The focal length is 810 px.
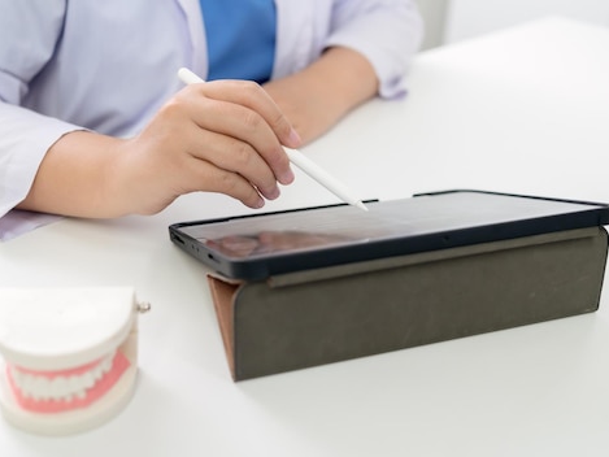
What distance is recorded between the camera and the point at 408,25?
91 centimetres

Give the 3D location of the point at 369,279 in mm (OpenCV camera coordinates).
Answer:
(32, 25, 404)

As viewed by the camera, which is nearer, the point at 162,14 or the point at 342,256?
the point at 342,256

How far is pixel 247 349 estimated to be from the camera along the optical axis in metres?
0.39

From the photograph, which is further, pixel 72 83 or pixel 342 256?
pixel 72 83

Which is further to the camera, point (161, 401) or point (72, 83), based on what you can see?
point (72, 83)

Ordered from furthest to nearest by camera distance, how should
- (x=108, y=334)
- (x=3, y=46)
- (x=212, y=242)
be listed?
(x=3, y=46)
(x=212, y=242)
(x=108, y=334)

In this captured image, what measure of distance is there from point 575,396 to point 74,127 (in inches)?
14.6

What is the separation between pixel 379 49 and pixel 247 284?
52cm

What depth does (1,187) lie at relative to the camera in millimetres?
538

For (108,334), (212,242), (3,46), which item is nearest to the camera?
(108,334)

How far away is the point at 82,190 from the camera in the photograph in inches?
20.9

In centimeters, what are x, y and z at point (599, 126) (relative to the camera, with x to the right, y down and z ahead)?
(28, -10, 79)

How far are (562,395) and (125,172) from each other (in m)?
0.29

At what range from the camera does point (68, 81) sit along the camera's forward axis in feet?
2.21

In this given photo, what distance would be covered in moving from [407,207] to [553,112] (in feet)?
1.24

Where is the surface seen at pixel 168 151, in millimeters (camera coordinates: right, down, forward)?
(-83, -47, 495)

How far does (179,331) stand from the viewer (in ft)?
1.43

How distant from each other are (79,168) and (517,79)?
0.55m

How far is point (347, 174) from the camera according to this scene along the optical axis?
2.14 feet

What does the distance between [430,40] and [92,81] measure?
150 centimetres

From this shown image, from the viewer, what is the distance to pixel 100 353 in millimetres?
341

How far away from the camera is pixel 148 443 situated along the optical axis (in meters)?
0.36
